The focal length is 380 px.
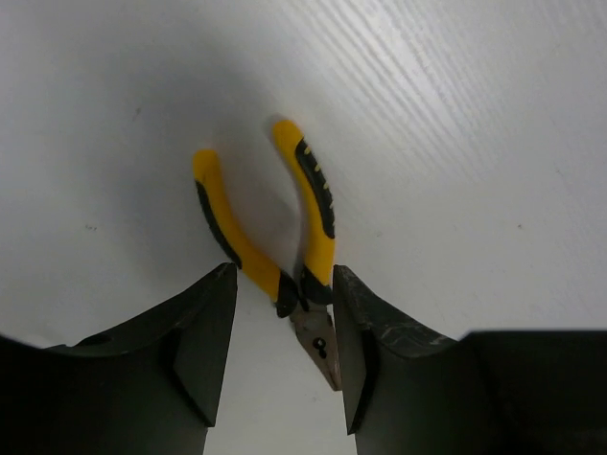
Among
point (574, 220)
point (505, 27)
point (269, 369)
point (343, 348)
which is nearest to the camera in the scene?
point (343, 348)

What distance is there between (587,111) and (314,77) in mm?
126

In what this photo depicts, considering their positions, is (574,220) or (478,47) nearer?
(478,47)

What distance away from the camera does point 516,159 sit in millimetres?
180

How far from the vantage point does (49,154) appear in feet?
0.548

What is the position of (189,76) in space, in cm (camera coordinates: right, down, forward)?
(-4.8, -6.3, 15.6)

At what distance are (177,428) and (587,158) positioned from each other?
0.208 m

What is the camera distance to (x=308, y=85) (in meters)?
0.161

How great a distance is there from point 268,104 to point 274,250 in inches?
2.83

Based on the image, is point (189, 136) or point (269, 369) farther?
point (269, 369)

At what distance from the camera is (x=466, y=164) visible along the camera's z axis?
0.180 m

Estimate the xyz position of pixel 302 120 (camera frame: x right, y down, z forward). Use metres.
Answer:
(0.000, -0.047, 0.167)

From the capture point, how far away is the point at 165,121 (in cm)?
16.3

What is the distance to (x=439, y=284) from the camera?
20.9cm

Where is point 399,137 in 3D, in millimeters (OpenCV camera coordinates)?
(44, -41, 173)

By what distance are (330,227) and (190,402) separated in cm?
10.6

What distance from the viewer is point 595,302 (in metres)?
0.221

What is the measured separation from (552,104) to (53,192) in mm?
234

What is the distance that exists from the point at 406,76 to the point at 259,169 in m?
0.076

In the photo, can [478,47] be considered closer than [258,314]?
Yes

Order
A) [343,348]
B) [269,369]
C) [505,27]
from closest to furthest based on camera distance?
[343,348] → [505,27] → [269,369]

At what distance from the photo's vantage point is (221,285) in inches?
4.95

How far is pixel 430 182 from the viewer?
7.20 inches
